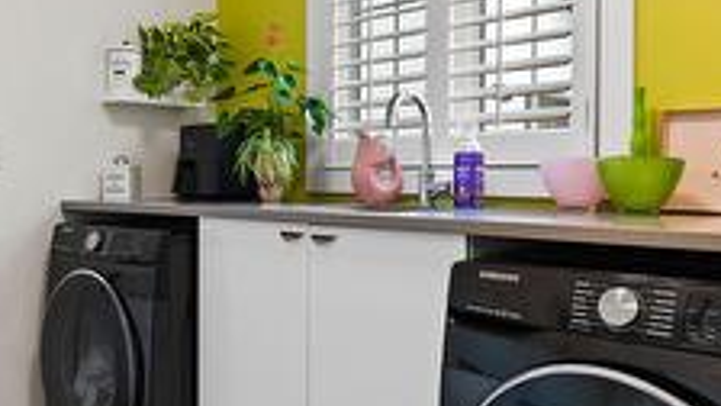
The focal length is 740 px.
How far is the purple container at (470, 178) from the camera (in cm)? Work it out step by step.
Edge pixels: (468, 138), (468, 209)
True size ≈ 19.8 cm
Apparent size = 209 - 138 = 71 px
Distance from the camera = focal length · true size / apparent size = 740 · 19.8 / 71 = 206.4 cm
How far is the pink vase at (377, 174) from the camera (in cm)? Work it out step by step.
Edge pixels: (377, 134), (377, 206)
True size ≈ 21.5 cm
Apparent size = 206 - 134 = 72 px
Distance from the camera = focal length · true size / apparent size = 740 · 21.5 / 72 = 221.0 cm
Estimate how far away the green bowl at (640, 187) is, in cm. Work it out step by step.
Edge pixels: (597, 168), (683, 168)
True size ≈ 19.5 cm
Apparent size = 683 - 597 = 86 px
Distance from the camera = focal length · true size / apparent size = 740 · 19.5 / 86 = 167.8 cm
